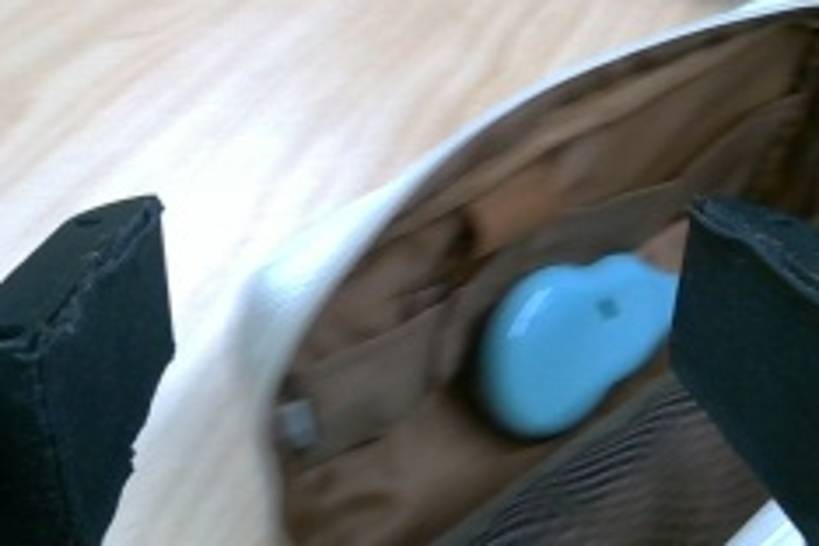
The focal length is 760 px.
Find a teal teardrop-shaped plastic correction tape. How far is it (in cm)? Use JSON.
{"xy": [579, 323], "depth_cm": 21.2}
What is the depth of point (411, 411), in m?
0.22
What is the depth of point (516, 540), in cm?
15.5
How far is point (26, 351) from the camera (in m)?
0.07
